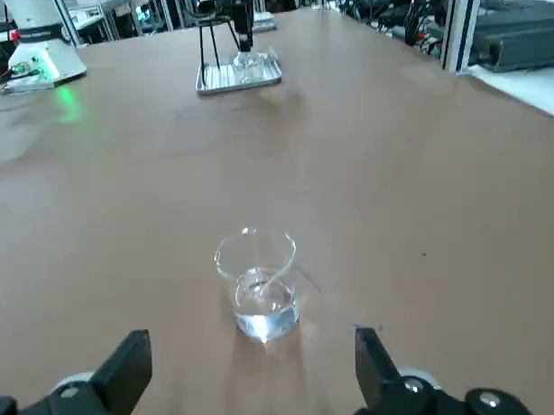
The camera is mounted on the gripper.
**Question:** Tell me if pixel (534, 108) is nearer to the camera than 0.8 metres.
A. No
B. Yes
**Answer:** B.

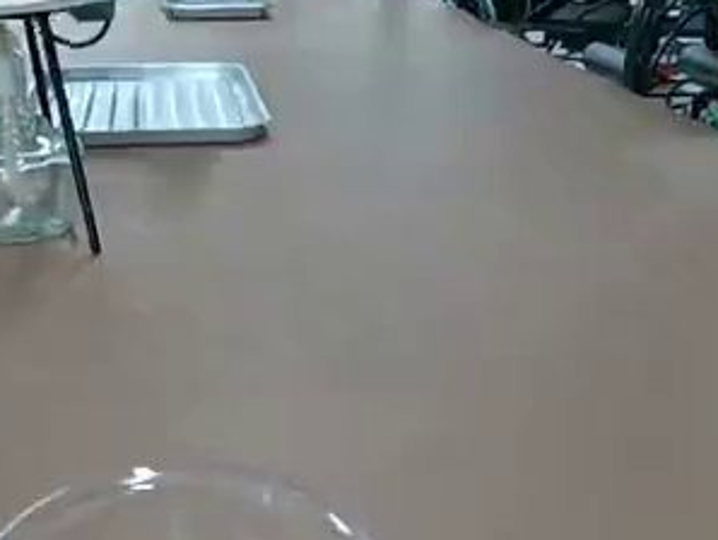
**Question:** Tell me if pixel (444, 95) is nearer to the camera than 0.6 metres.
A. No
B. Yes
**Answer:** A.

